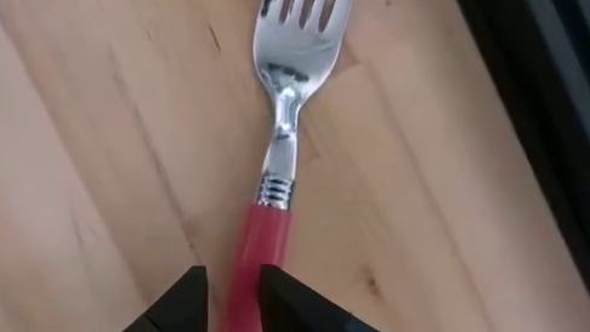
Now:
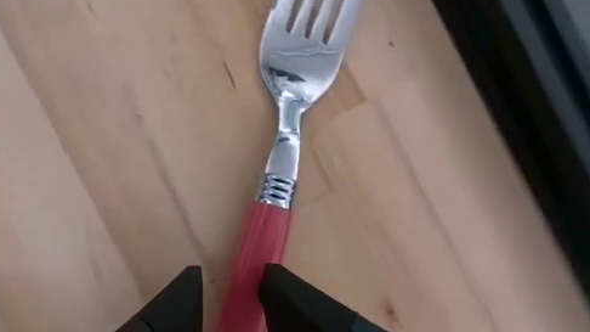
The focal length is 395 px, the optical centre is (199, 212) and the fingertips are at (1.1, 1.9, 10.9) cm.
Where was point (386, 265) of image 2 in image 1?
[373, 243]
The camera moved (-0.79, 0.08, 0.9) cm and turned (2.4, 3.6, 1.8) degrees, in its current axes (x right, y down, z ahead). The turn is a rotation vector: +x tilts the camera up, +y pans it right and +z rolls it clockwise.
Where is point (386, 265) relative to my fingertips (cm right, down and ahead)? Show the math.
Same point in image 1: (373, 243)
Lens distortion: small
Corrected for the turn = (373, 243) rotated by (-2.4, -3.6, -1.8) degrees = (346, 254)
Disparity in x = 346 - 386 = -40 px
Pixels from centre = 346 - 199 = 147 px
Depth = (focal length * move right - pixels from centre * move ahead) / disparity = (395 * (-0.79) - 147 * 0.9) / (-40) = (-312.05 - 132.3) / (-40) = -444.35 / (-40) = 11.1 cm
Right of the camera = (x - centre x) * depth / focal length = (386 - 199) * 11.1 / 395 = 5.3 cm
Down from the camera = (y - centre y) * depth / focal length = (265 - 212) * 11.1 / 395 = 1.5 cm
From the fingertips = (right, down, depth) - fingertips = (5.3, 1.5, 11.1) - (1.1, 1.9, 10.9) = (4.2, -0.4, 0.2) cm
Between the fingers? maybe
